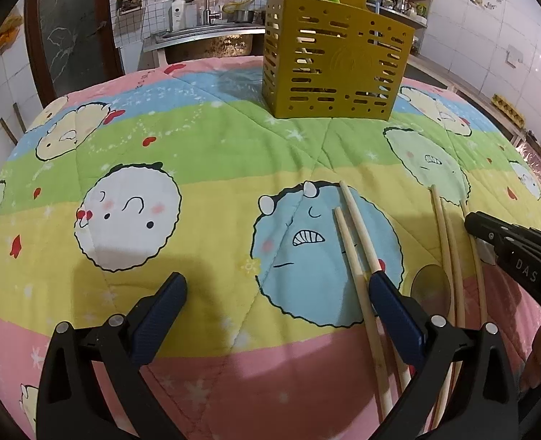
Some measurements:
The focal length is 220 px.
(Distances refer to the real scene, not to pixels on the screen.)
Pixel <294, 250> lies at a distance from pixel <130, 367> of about 4.0 inches.
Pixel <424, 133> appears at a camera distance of 8.7 inches.
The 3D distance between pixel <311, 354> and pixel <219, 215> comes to 3.8 inches.
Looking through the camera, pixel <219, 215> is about 5.4 inches away.
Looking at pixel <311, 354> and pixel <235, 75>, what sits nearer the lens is pixel <311, 354>.
